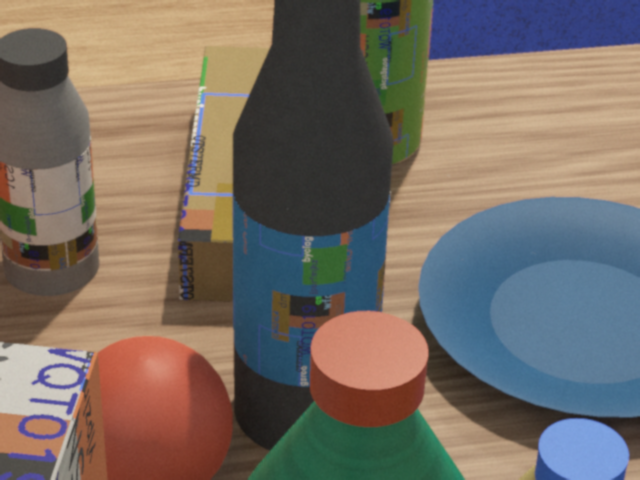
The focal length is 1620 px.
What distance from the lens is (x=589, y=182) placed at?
823 millimetres

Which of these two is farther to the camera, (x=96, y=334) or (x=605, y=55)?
(x=605, y=55)

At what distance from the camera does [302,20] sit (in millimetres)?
556

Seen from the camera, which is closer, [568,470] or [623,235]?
[568,470]

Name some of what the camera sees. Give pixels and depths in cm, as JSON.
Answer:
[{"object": "bottle", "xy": [44, 168], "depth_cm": 69.7}]

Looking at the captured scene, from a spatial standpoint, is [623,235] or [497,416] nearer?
[497,416]

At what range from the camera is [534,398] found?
67.2 cm

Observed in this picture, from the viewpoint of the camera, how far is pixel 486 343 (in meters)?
0.709

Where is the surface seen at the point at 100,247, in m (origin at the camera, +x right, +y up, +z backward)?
(-0.104, -0.004, -0.770)

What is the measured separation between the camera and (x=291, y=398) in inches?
25.39

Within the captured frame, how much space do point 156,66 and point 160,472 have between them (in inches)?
72.15

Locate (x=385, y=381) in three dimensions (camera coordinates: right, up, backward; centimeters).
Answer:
(1.6, -3.5, -40.6)

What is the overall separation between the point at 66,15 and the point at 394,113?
177.6 cm

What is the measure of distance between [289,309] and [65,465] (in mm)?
188

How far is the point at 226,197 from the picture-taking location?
744 mm

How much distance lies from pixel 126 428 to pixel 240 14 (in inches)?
77.47

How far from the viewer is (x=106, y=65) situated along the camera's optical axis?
2392 mm

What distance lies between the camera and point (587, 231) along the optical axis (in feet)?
2.534
